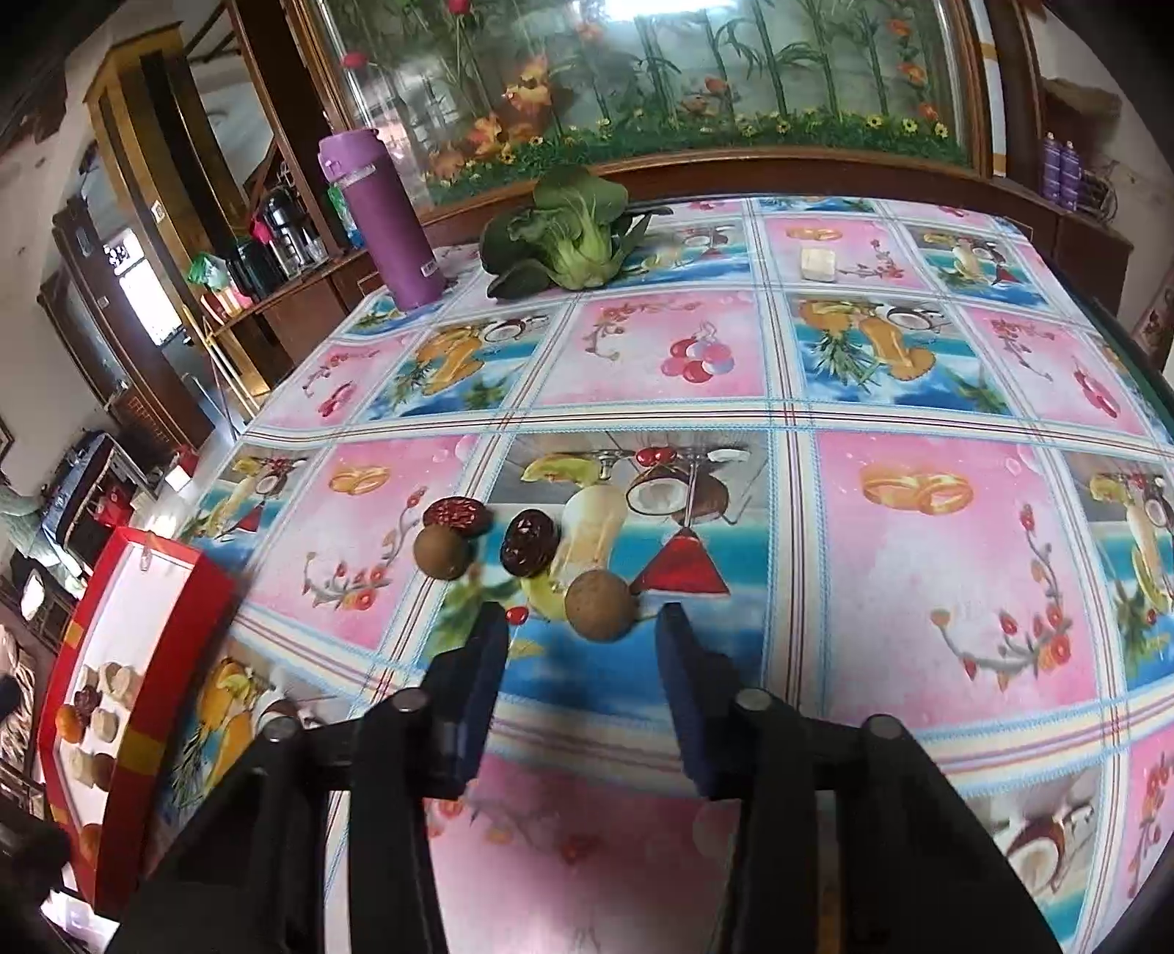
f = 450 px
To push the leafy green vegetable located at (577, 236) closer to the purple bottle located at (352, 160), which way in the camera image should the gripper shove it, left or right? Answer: left
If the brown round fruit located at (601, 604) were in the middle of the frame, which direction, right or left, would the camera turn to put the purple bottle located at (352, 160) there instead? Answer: left
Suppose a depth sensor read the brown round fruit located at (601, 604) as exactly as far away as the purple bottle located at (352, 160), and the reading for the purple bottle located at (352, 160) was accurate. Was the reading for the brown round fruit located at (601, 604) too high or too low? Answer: too high
